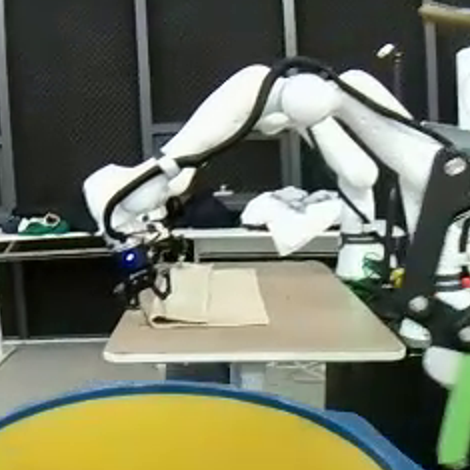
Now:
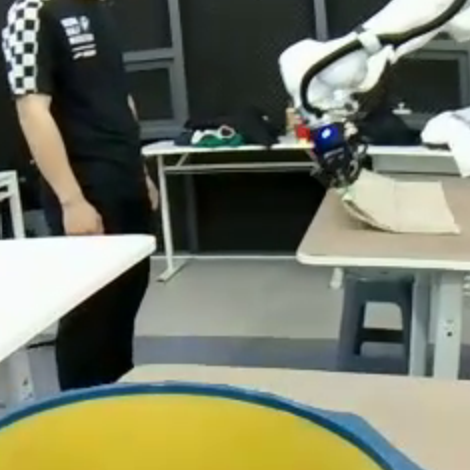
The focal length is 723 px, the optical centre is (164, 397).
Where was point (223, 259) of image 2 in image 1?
[52, 342]
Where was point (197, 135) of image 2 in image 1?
[23, 222]
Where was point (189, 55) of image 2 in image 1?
[17, 141]
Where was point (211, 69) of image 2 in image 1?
[38, 155]
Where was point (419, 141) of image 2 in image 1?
[238, 222]
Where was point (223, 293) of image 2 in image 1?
[51, 379]
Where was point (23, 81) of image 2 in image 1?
out of view
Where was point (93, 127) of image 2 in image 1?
out of view
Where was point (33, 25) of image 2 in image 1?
out of view
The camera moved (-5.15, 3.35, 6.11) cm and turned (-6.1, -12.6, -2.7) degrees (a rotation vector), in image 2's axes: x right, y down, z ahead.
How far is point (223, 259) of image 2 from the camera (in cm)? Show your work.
Match in image 1: (52, 342)
Lens distortion: small
Corrected for the turn = (52, 342) rotated by (6.1, 12.6, 2.7) degrees = (216, 263)
Shift in x = 216 - 223 = -7 px, too small to triangulate
Estimated depth ≈ 430.3 cm
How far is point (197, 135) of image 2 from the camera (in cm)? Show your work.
Match in image 1: (23, 222)
Lens distortion: too large to triangulate
Estimated depth ≈ 382.9 cm
